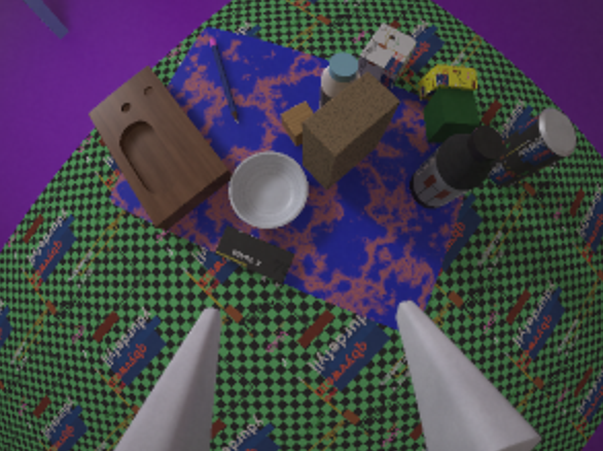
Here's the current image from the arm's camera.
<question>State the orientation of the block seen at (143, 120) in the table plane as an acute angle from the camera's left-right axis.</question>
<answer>about 52 degrees</answer>
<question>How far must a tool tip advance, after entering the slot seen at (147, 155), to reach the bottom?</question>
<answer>about 0.012 meters</answer>
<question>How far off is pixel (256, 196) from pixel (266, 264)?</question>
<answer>about 0.080 meters</answer>
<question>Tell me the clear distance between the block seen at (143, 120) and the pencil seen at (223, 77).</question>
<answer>about 0.044 meters</answer>
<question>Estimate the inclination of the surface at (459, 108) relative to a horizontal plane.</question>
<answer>about 0 degrees</answer>
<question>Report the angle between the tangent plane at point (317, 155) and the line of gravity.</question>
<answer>about 0 degrees</answer>
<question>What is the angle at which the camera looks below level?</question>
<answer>about 81 degrees</answer>
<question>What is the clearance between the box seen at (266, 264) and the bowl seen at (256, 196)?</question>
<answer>about 0.014 meters</answer>
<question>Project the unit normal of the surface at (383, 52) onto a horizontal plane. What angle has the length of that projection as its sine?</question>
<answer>about 1 degree</answer>
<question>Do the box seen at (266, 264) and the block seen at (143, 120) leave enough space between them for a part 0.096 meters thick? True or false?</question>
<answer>false</answer>
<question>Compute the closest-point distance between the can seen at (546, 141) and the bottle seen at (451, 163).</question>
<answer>about 0.058 meters</answer>
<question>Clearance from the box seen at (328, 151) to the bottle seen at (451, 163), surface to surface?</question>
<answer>about 0.055 meters</answer>
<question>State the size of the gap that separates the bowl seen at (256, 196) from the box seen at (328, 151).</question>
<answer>about 0.008 meters</answer>
